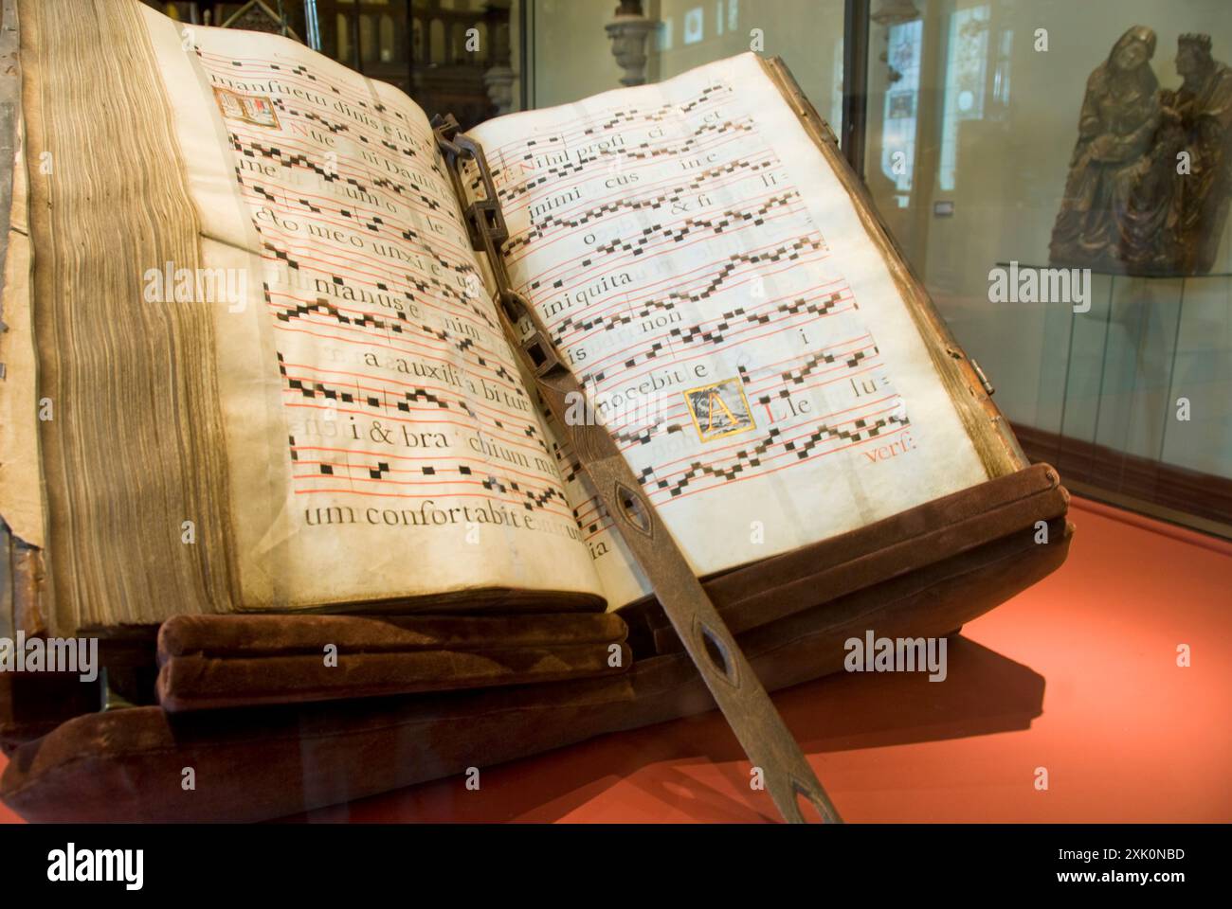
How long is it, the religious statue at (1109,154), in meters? 0.47 metres
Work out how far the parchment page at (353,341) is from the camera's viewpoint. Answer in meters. 1.58 metres
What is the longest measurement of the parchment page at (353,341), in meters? 0.58 metres
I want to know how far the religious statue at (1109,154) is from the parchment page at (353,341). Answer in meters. 2.00 metres
